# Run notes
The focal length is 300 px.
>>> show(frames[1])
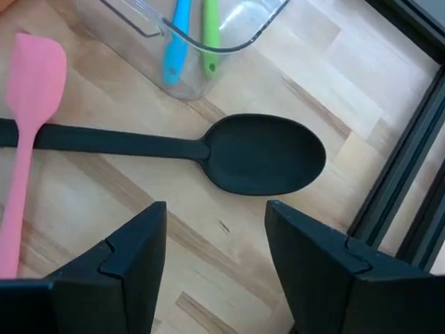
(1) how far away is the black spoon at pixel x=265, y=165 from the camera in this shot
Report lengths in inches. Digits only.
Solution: 10.4
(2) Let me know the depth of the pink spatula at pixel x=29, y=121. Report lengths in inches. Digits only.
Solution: 8.1
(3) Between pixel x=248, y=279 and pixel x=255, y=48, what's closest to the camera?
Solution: pixel x=248, y=279
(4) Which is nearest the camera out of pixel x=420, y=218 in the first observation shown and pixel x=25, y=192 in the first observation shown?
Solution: pixel x=25, y=192 in the first observation shown
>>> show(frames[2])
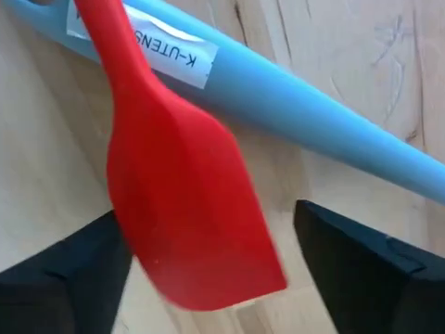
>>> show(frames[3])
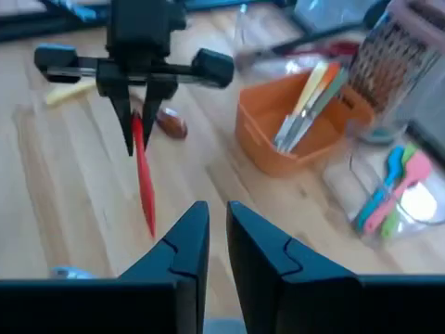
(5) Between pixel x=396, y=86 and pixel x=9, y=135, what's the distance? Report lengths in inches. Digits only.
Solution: 24.0
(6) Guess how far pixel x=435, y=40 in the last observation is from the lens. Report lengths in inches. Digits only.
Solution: 16.8
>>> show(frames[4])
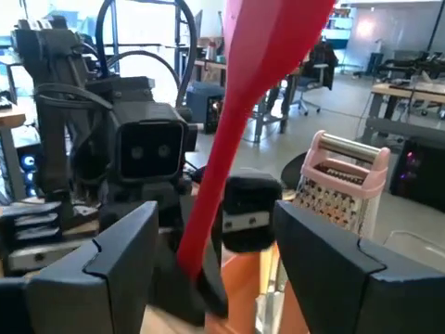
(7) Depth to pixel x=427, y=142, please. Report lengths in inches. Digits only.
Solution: 97.4
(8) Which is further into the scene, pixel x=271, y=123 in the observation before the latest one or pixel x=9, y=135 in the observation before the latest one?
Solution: pixel x=271, y=123 in the observation before the latest one
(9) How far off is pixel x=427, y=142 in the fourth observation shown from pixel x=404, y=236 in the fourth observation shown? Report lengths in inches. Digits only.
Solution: 91.5
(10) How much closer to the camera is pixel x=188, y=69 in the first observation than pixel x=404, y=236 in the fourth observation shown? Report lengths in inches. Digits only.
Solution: 10.7
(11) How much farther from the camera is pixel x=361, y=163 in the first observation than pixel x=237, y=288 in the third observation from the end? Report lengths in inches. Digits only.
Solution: 9.1
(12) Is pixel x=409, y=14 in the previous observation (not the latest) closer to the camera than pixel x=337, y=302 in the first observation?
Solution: No
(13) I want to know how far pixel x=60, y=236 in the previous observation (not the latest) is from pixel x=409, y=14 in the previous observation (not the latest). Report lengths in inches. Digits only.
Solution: 22.3
